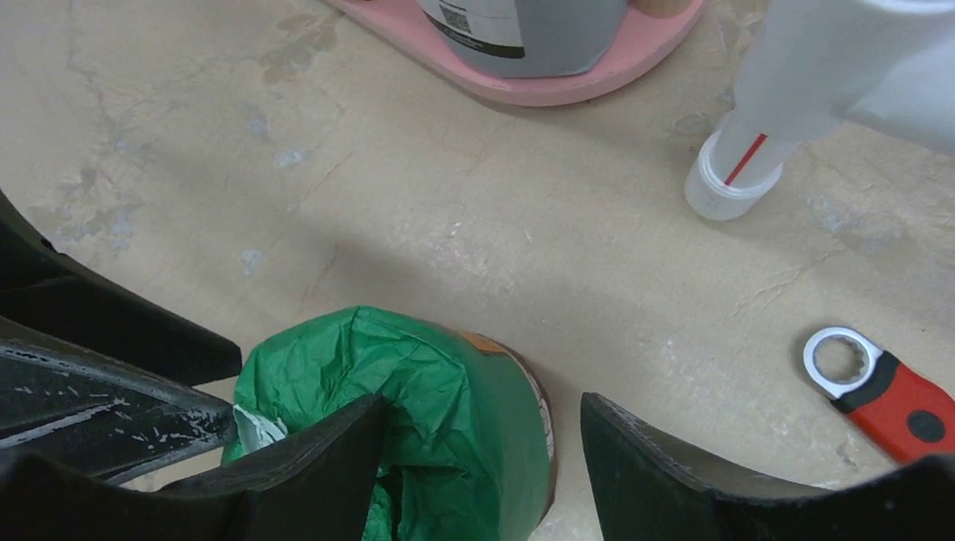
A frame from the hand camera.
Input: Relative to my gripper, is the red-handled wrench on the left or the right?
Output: right
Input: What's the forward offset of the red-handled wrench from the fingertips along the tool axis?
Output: around 34 mm
